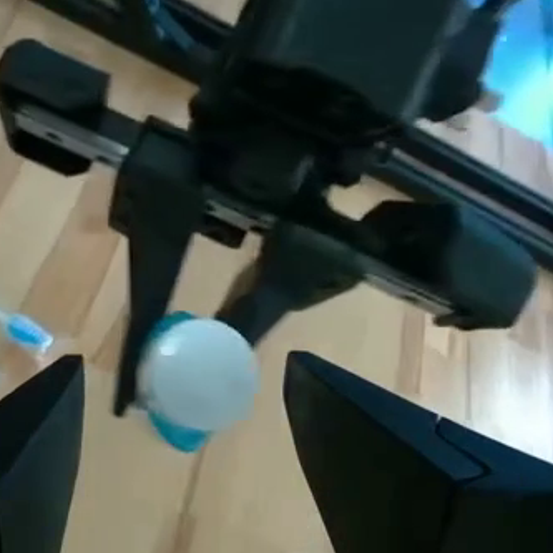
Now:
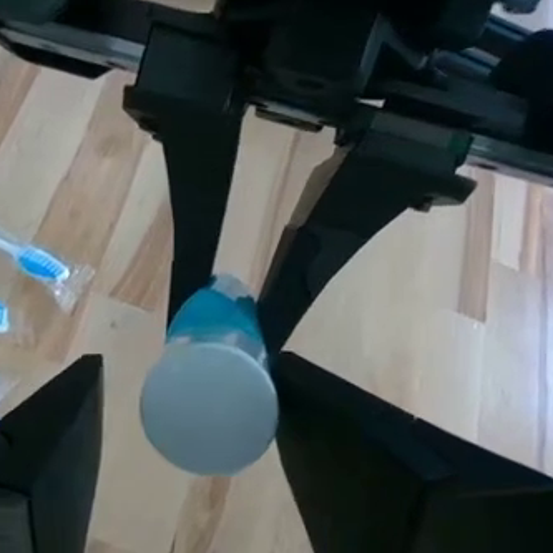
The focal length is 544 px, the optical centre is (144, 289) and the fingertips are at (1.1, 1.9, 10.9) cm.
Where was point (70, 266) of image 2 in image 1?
[53, 334]
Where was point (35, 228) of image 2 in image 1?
[22, 297]
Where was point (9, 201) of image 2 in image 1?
out of view
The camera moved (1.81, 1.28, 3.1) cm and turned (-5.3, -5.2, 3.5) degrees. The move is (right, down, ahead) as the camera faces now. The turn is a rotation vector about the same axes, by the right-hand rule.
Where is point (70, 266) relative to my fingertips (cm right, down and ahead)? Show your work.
Match in image 1: (53, 334)
Lens distortion: small
Without the rotation = (53, 334) rotated by (5.3, 5.2, -3.5) degrees = (105, 287)
Disparity in x = 105 - 70 = 35 px
Pixels from centre = 105 - 144 = -39 px
Depth = (focal length * move right - pixels from centre * move ahead) / disparity = (544 * 1.81 - (-39) * 3.1) / 35 = (984.64 - (-120.9)) / 35 = 1105.54 / 35 = 31.6 cm
Right of the camera = (x - centre x) * depth / focal length = (70 - 144) * 31.6 / 544 = -4.3 cm
Down from the camera = (y - centre y) * depth / focal length = (266 - 289) * 31.6 / 544 = -1.3 cm
Offset = (right, down, depth) - fingertips = (-4.3, -1.3, 31.6) - (1.1, 1.9, 10.9) = (-5.4, -3.2, 20.7) cm
Would closing now pinch that exact spot? no
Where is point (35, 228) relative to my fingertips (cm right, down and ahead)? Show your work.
Match in image 1: (22, 297)
Lens distortion: small
Without the rotation = (22, 297) rotated by (5.3, 5.2, -3.5) degrees = (72, 253)
Disparity in x = 72 - 35 = 37 px
Pixels from centre = 72 - 144 = -72 px
Depth = (focal length * move right - pixels from centre * move ahead) / disparity = (544 * 1.81 - (-72) * 3.1) / 37 = (984.64 - (-223.2)) / 37 = 1207.84 / 37 = 32.6 cm
Right of the camera = (x - centre x) * depth / focal length = (35 - 144) * 32.6 / 544 = -6.5 cm
Down from the camera = (y - centre y) * depth / focal length = (228 - 289) * 32.6 / 544 = -3.7 cm
Offset = (right, down, depth) - fingertips = (-6.5, -3.7, 32.6) - (1.1, 1.9, 10.9) = (-7.6, -5.6, 21.7) cm
Would closing now pinch that exact spot? no
